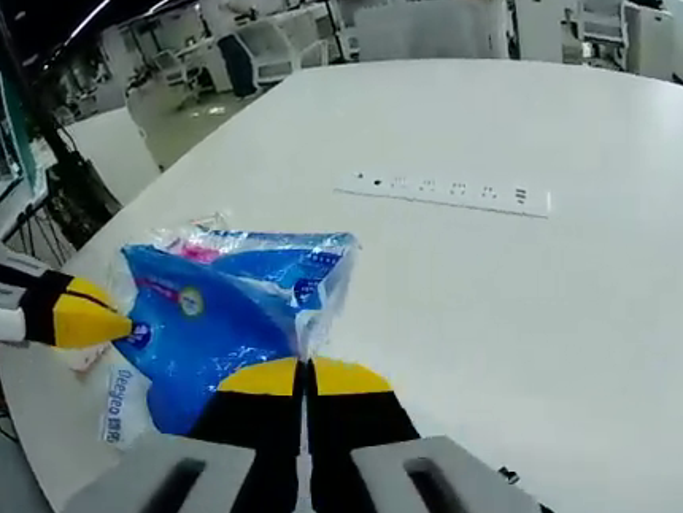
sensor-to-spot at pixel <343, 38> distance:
229 cm
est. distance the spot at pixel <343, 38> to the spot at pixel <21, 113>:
250 cm
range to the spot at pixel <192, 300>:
16 cm
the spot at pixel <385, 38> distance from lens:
91 cm
